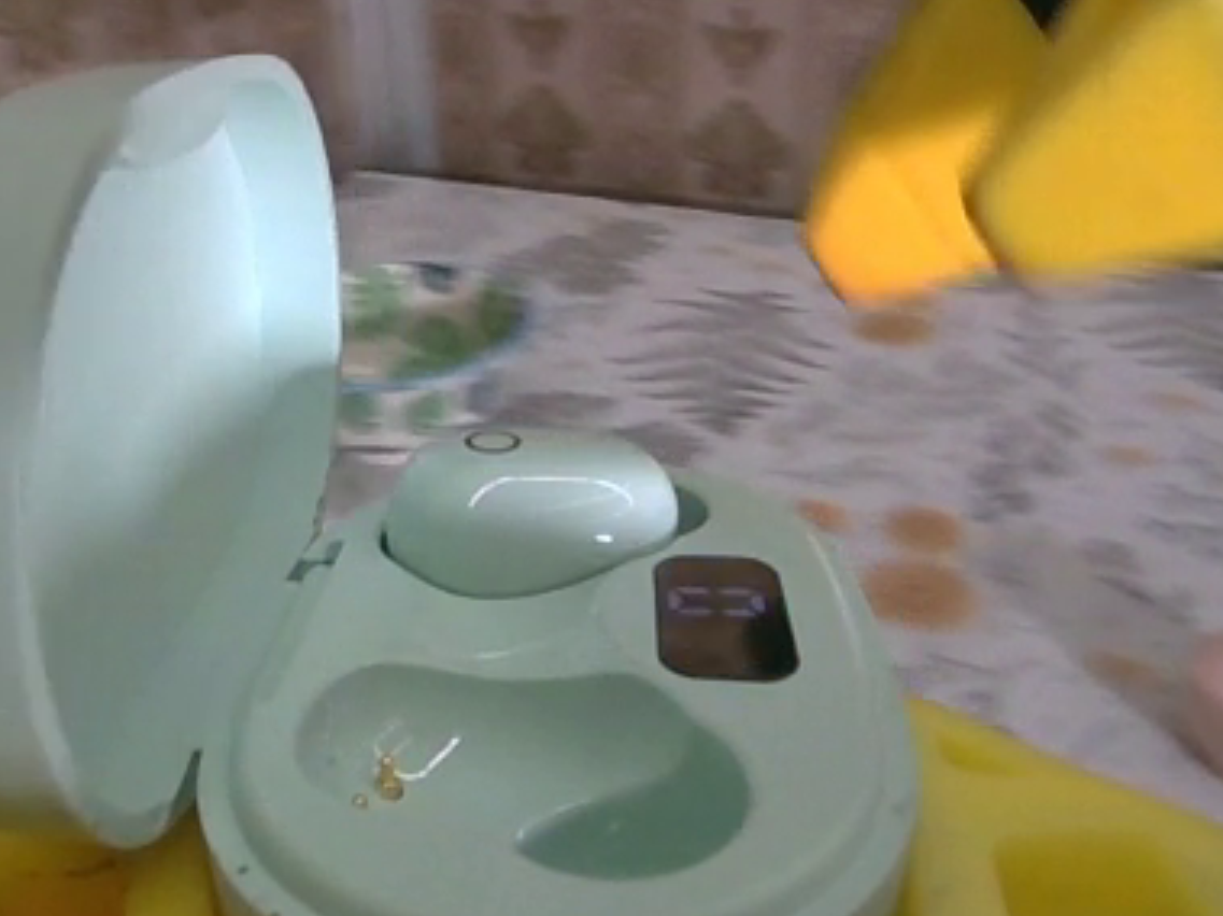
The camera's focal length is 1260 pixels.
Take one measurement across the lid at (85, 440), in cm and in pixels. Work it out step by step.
Physical size ≈ 3.7 cm
Endpoints: (20, 826), (150, 66)
Apparent size = sqrt((150 - 20)^2 + (826 - 66)^2) = 771 px
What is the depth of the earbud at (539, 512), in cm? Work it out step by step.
Physical size ≈ 2.1 cm
Endpoints: (385, 512), (676, 512)
Apparent size = 676 - 385 = 291 px
Distance from the camera = focal length * physical size / apparent size = 1260 * 2.1 / 291 = 9.1 cm
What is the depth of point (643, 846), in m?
0.07
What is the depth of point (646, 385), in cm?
57.7
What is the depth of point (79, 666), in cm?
6.2
